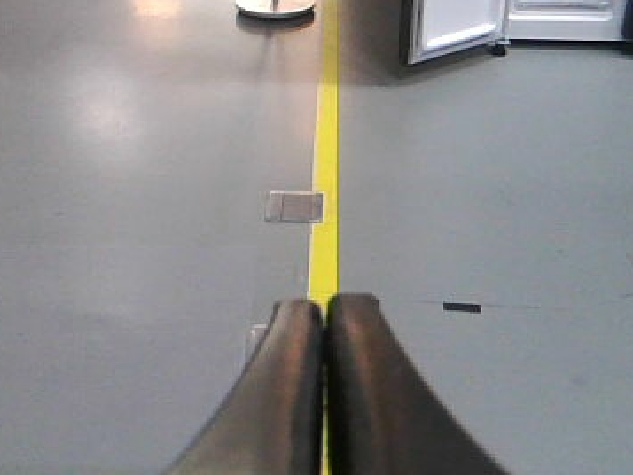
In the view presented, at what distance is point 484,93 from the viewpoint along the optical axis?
7.626ft

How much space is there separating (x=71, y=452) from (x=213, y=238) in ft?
1.814

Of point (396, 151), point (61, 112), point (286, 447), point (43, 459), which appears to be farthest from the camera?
point (61, 112)

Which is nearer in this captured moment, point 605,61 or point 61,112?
point 61,112

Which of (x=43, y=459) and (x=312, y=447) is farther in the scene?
(x=43, y=459)

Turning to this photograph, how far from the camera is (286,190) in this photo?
6.226ft

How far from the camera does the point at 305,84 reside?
2375 millimetres

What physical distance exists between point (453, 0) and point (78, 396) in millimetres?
1484

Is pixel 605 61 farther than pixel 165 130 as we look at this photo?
Yes

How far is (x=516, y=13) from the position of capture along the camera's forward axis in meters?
2.596

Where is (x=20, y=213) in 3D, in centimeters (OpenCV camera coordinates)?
(-61.2, -5.1, 182.8)

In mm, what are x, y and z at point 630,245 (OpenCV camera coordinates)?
(615, 14, 1738)

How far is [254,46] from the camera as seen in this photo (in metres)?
2.590

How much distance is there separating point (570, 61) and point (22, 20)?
1.722 m

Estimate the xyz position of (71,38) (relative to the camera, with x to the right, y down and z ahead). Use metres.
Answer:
(-0.756, -0.613, 2.657)

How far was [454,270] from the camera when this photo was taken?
166.5cm

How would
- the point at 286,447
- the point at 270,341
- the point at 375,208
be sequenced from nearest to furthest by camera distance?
the point at 286,447 < the point at 270,341 < the point at 375,208

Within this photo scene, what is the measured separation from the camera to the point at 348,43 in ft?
8.603

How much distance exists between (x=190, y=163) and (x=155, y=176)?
0.299 feet

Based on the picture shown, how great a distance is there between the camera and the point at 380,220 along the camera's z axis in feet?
5.921

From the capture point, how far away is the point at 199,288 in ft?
5.312

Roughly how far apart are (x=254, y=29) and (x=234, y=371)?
1.551 m

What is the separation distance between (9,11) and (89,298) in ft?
5.353
